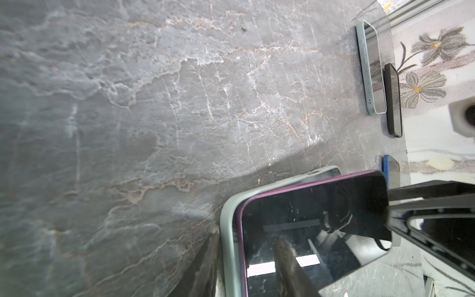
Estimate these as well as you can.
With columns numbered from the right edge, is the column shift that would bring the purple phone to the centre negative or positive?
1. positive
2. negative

1.

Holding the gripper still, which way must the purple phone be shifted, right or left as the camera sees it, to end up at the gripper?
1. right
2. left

2.

